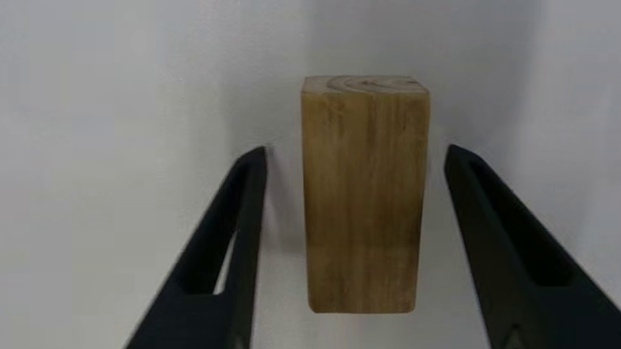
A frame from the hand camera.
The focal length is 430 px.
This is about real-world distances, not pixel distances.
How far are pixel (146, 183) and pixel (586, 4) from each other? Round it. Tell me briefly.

The straight-line distance between pixel (146, 183) and pixel (586, 4) is 13 cm.

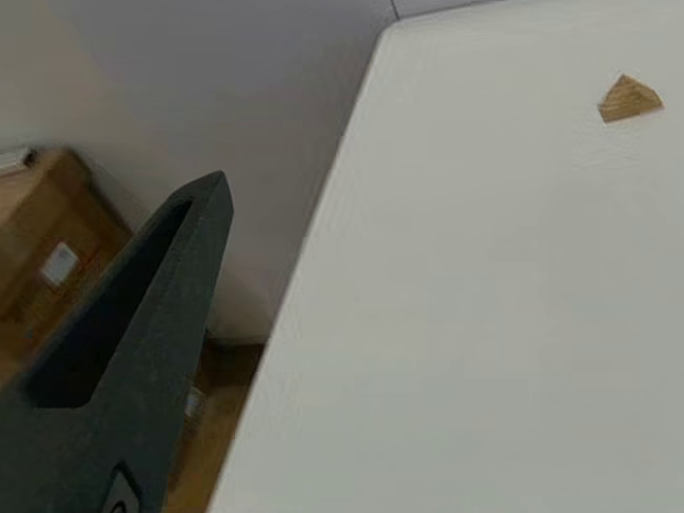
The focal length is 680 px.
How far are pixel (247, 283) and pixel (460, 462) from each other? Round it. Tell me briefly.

The straight-line distance between pixel (247, 283) and pixel (460, 462) is 88 cm.

